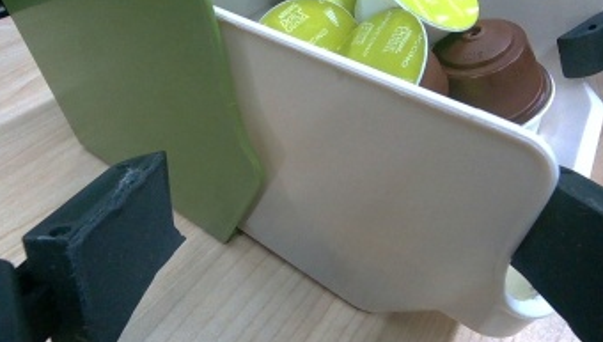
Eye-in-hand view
I want to know how far the point at (376, 158) is from the camera. Answer in a sentence.
Along the camera's viewing axis, the point at (376, 158) is 90mm out.

Does the matt green plastic sleeve at pixel (126, 71) fall at a range of less than 90mm from the camera?
No.

Does the point at (477, 77) lie beyond 200mm of the camera?
No.

Tell me if the point at (195, 312) is beyond 200mm from the camera.
No.

Given the point at (304, 256) and the point at (438, 273), return the one farther from the camera. Answer in a sentence.
Looking at the point at (304, 256) and the point at (438, 273), the one further back is the point at (304, 256).

